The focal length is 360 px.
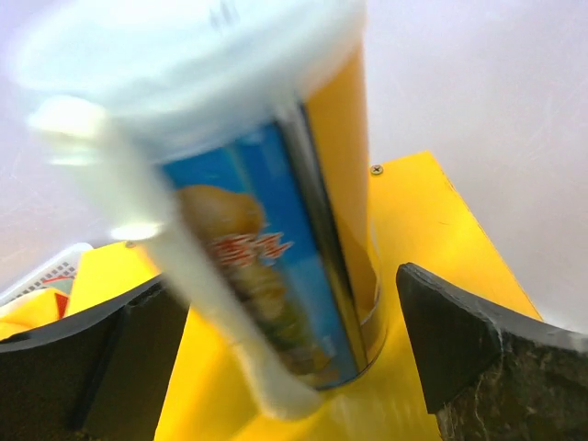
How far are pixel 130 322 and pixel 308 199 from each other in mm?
62

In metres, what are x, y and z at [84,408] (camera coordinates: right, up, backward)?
(-0.044, -0.038, -0.073)

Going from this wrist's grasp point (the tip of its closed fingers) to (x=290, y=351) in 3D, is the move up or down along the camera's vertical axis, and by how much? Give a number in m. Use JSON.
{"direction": "down", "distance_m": 0.019}

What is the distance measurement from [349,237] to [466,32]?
0.996 feet

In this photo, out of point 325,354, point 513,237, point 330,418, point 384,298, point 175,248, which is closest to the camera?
point 175,248

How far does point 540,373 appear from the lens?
2.48 inches

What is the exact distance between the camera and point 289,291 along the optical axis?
8.3cm

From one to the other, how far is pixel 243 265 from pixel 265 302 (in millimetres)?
16

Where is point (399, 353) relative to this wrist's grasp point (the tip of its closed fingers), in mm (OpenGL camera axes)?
(44, -36, -2)

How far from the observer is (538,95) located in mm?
289

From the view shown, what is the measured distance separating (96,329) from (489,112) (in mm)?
363

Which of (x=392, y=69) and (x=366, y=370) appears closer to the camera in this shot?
(x=366, y=370)

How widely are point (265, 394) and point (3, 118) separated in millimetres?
567

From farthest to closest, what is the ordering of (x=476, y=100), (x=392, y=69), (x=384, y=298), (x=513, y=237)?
(x=513, y=237), (x=392, y=69), (x=476, y=100), (x=384, y=298)

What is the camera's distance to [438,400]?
108 millimetres

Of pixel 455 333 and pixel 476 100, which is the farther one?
pixel 476 100

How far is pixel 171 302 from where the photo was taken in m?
0.123

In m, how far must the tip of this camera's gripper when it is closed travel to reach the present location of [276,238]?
0.083

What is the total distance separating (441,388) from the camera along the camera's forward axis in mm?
106

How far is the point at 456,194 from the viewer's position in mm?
196

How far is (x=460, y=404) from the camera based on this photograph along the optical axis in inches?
3.70

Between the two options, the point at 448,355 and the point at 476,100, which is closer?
the point at 448,355

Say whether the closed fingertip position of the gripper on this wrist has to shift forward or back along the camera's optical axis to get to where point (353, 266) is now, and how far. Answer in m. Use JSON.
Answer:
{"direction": "back", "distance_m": 0.057}

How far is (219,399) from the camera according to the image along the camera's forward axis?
15.8 cm

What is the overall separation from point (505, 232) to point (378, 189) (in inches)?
11.48

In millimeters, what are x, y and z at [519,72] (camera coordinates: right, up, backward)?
(181, 124, -289)

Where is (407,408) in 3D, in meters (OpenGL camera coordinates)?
(0.043, -0.071, -0.138)
